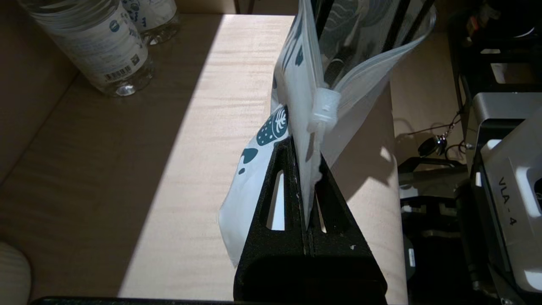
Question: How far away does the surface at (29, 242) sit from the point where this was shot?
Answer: About 22.2cm.

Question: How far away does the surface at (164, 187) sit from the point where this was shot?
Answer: About 24.0cm.

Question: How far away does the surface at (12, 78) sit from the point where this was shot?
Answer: About 25.4cm.

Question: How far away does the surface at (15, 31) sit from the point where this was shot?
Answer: About 25.2cm.

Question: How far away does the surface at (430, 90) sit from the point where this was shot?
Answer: About 125.8cm.

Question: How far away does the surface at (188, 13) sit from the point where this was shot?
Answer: About 36.8cm.

